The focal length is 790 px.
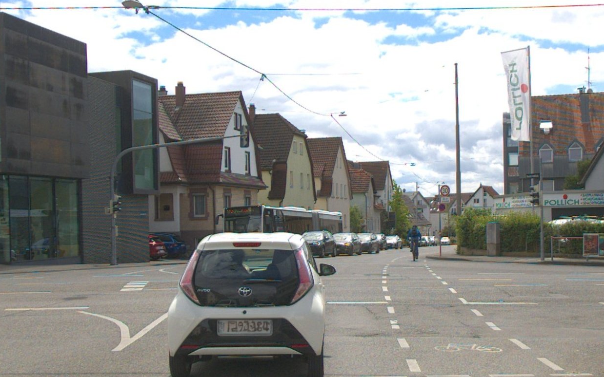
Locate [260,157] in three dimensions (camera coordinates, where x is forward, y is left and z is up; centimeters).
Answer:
(5941, 308, 223)

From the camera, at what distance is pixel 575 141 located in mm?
68464

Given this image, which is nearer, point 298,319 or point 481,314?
point 298,319

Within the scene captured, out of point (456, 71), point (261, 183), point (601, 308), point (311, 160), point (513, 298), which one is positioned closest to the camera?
point (601, 308)

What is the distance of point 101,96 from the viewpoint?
132 ft

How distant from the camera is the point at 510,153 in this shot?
74.3 m

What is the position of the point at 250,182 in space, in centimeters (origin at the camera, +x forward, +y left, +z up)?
(5700, 370, 40)

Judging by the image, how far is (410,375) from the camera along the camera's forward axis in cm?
836

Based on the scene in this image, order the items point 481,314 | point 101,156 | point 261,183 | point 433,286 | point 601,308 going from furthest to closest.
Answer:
point 261,183 > point 101,156 > point 433,286 > point 601,308 > point 481,314

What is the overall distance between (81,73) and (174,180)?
47.3ft

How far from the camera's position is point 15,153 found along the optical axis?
32.7 m

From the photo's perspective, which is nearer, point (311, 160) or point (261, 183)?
point (261, 183)

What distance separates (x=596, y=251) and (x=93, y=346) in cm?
2585

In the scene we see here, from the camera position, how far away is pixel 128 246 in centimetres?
4212

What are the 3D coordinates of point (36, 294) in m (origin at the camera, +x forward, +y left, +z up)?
(18.34, 6.09, -2.33)

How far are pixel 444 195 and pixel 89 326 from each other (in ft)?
104

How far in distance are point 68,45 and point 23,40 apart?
11.6 ft

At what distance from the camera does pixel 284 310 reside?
7587 mm

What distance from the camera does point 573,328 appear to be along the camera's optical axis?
12.6 m

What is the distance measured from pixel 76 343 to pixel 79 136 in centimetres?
2775

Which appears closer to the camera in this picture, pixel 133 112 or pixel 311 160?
pixel 133 112

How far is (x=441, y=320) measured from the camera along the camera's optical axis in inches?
533

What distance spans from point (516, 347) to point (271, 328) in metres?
4.41
